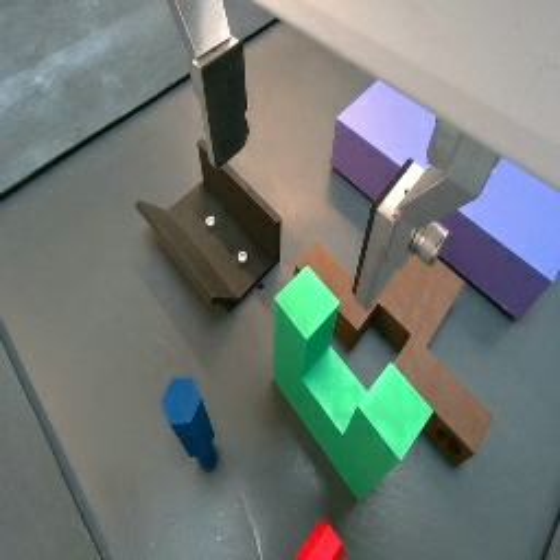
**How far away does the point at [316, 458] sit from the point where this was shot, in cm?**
27.1 cm from the camera.

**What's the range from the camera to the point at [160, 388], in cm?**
The depth is 29.5 cm.

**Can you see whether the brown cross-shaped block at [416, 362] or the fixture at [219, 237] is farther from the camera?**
The fixture is the more distant one.

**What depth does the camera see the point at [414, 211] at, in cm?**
Estimated at 10.0 cm.

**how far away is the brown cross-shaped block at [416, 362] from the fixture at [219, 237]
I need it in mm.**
About 208 mm, straight-line.

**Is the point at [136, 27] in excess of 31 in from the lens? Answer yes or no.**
no

